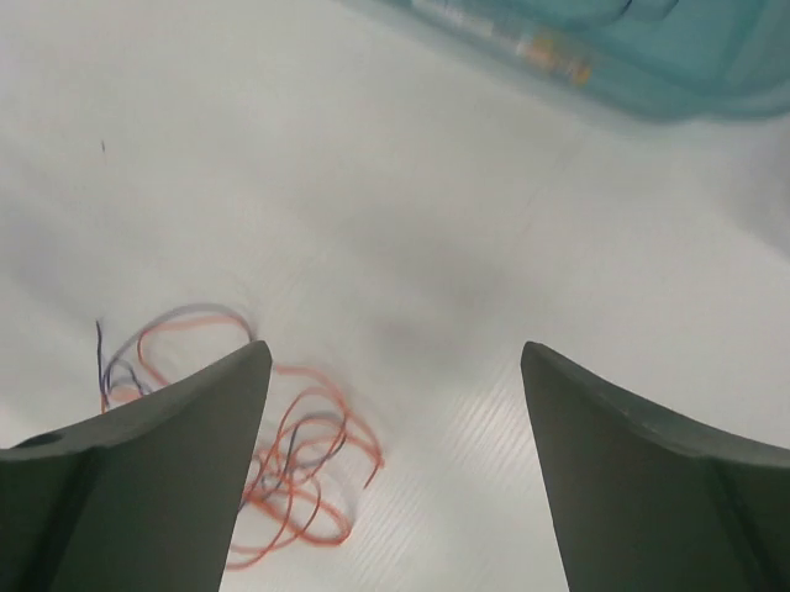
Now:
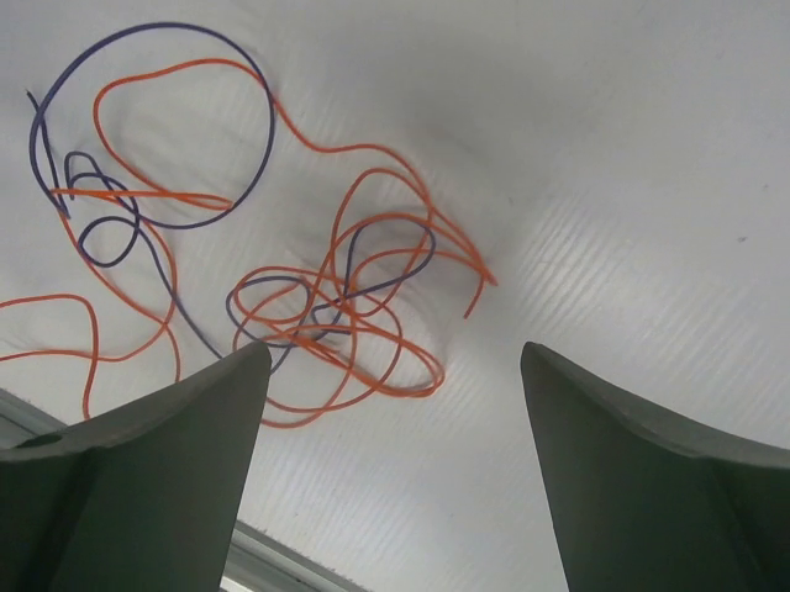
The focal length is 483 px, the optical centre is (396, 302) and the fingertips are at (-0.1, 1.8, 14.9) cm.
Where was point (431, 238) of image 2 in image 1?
[346, 431]
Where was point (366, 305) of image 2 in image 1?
[300, 476]
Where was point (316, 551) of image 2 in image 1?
out of view
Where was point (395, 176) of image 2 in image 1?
[325, 392]
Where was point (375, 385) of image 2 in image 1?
[300, 532]
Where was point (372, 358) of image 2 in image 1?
[298, 512]
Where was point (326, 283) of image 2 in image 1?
[273, 459]
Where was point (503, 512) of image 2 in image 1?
out of view
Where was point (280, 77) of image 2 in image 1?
[259, 322]
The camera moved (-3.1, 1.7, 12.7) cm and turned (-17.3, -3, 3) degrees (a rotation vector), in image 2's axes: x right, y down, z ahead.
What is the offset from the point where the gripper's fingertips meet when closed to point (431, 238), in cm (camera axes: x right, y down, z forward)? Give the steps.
In image 1: (346, 431)
Lens distortion: small
With the camera's turn undone = (346, 431) rotated by (17.3, 3, -3) degrees = (376, 284)
Disparity in x = 376 − 431 = -55 px
Pixels from centre = 376 − 396 = -20 px
Depth = (focal length × move right − pixels from centre × move ahead) / disparity = (483 × (-3.1) − (-20) × 12.7) / (-55) = (-1497.3 − (-254)) / (-55) = -1243.3 / (-55) = 22.6 cm
Right of the camera = (x − centre x) × depth / focal length = (431 − 396) × 22.6 / 483 = 1.6 cm
Down from the camera = (y − centre y) × depth / focal length = (238 − 302) × 22.6 / 483 = -3.0 cm
From the fingertips = (right, down, depth) − fingertips = (1.6, -3.0, 22.6) − (-0.1, 1.8, 14.9) = (1.7, -4.8, 7.7) cm
Would the fingertips close on that exact spot? no
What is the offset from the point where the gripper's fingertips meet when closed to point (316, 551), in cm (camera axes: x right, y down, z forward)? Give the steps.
In image 1: out of view, so can't triangulate
Depth by eye ≈ 27.0 cm
Right of the camera ≈ -4.5 cm
Down from the camera ≈ 14.1 cm
From the fingertips = (right, down, depth) − fingertips = (-4.5, 14.1, 27.0) − (-0.1, 1.8, 14.9) = (-4.4, 12.3, 12.1) cm
Would the fingertips close on that exact spot? no
